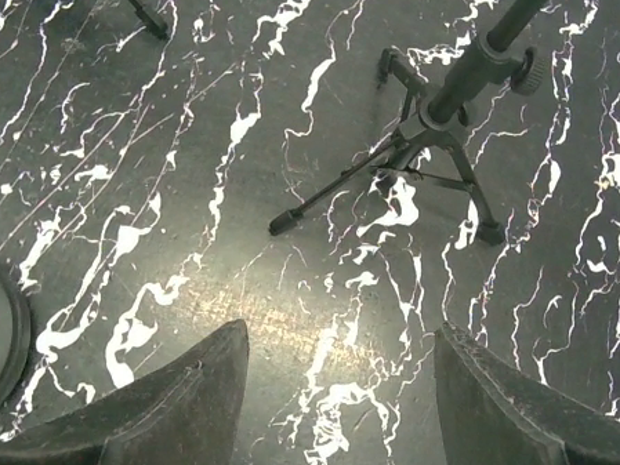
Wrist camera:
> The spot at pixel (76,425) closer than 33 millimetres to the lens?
No.
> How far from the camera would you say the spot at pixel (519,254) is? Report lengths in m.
Estimated at 0.397 metres.
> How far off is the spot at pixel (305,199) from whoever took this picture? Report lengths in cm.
About 38.3 centimetres from the camera.
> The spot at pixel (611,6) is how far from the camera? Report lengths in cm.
47.3 centimetres, roughly.
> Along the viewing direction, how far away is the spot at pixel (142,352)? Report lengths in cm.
It's about 34.0 centimetres away.
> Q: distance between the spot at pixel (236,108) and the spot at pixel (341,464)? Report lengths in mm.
I get 253 millimetres.
